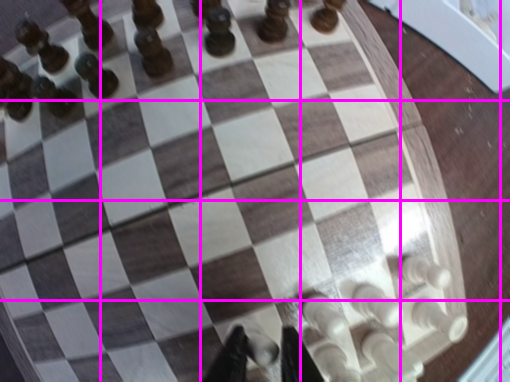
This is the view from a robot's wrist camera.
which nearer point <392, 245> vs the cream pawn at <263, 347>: the cream pawn at <263, 347>
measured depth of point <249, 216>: 12.0cm
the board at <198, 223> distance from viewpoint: 11.7cm
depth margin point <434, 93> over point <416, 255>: 4.3cm
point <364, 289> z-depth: 12.1cm
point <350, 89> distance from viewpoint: 13.0cm
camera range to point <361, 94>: 13.0cm
